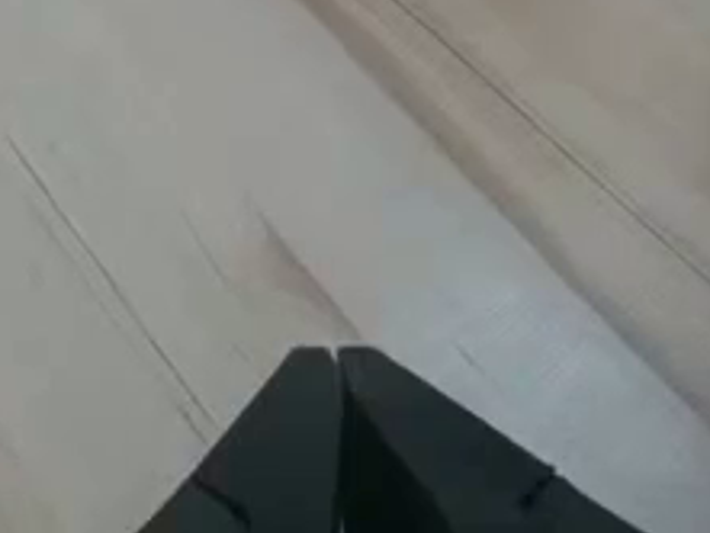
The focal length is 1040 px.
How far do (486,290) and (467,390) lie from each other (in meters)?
0.013

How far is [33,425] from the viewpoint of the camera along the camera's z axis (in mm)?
132

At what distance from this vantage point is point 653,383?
0.124 m

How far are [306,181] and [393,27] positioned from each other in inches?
1.05

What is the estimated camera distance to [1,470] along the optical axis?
13.0 cm

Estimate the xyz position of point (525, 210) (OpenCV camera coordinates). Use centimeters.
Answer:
(2.1, -0.7, 13.4)

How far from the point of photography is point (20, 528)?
0.415 ft

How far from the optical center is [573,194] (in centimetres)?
13.4

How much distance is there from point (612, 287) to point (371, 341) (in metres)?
0.029

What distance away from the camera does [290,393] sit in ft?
0.299

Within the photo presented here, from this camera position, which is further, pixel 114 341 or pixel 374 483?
pixel 114 341

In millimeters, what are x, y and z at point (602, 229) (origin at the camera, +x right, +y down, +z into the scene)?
(30, -5, 132)

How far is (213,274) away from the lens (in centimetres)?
13.7

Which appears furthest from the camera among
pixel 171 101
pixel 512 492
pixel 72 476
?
pixel 171 101

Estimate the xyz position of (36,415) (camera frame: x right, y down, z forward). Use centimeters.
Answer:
(-4.1, 1.9, 13.2)

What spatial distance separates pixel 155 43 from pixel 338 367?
75 mm

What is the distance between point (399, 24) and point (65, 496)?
79mm

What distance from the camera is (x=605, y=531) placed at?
2.76 inches

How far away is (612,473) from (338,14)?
73mm

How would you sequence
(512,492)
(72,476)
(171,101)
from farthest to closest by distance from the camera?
1. (171,101)
2. (72,476)
3. (512,492)

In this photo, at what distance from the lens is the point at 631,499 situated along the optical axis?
0.119 m

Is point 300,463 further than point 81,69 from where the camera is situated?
No

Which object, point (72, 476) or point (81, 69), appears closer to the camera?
point (72, 476)
